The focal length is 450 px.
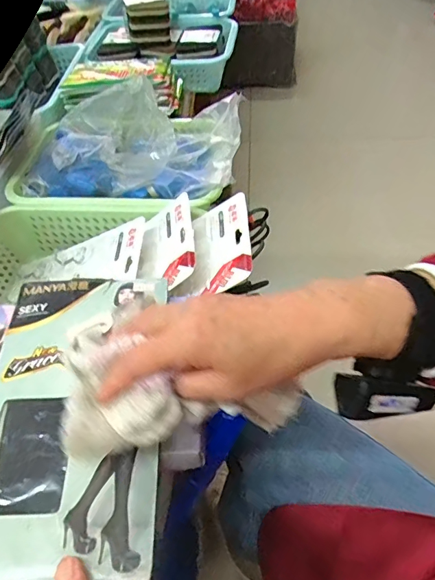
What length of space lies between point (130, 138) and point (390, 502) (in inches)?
23.67

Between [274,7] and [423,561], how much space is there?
2.238 meters

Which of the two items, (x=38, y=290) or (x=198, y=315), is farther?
(x=38, y=290)

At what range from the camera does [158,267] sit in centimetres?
52.5

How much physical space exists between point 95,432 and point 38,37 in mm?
940

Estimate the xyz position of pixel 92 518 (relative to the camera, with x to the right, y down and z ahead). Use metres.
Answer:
(-0.084, 0.155, 0.305)

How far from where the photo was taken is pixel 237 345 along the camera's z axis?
270mm

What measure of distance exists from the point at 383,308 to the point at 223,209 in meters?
0.319

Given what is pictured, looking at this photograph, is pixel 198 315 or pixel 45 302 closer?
pixel 198 315

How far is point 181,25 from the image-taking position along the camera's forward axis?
1.078m

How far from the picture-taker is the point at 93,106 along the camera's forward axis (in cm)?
69.6

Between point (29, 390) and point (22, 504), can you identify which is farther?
point (29, 390)

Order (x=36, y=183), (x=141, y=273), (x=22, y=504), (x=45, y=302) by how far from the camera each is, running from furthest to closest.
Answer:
(x=36, y=183) > (x=141, y=273) > (x=45, y=302) > (x=22, y=504)

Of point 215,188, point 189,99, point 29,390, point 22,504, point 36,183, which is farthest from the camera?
point 189,99

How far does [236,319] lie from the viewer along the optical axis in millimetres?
276

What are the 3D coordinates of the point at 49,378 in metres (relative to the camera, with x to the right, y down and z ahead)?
(-0.139, 0.073, 0.372)

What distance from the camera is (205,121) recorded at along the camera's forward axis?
2.419 ft

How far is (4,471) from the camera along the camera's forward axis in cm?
32.8

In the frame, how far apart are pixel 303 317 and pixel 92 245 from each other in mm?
378

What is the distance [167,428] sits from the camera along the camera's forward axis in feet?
0.926

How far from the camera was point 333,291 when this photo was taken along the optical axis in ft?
0.939

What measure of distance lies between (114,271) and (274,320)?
293mm

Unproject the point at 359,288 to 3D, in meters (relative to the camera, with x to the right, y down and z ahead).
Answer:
(0.090, -0.001, 0.286)
